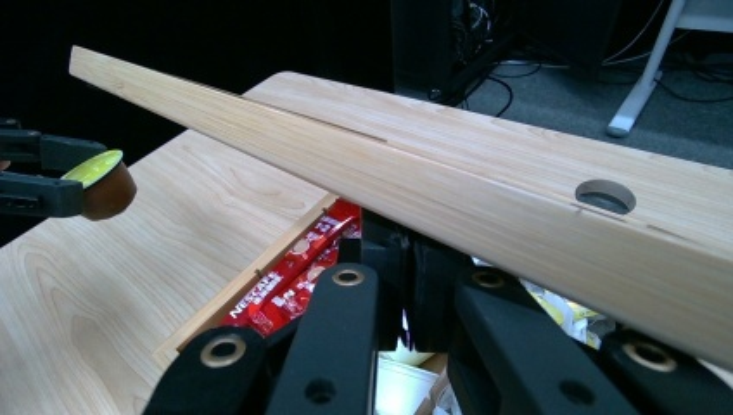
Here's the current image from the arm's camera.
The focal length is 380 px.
(1) distance from camera to the box lid seen at (433, 182), in centimeters?
Solution: The depth is 7.5 cm.
(2) Say the depth of the point at (59, 227). Use centimeters.
Solution: About 45.9 cm.
(3) Tell me how far it is between the capsule seen at (101, 177) and the box lid seen at (433, 182). Use centimeters.
Solution: I'd say 24.0 cm.
(4) For this image, determine the depth of the point at (38, 56). Use centimeters.
Solution: About 74.2 cm.
(5) Now determine: the point at (76, 315) or the capsule seen at (101, 177), which is farther from the camera?
Solution: My answer is the point at (76, 315).
(6) distance the point at (38, 56) and the point at (597, 223)
Use centimeters.
Solution: Estimated: 101.5 cm.
(7) How much depth separates the point at (597, 223) from the point at (723, 175), in centimeters?
Solution: I'd say 28.5 cm.
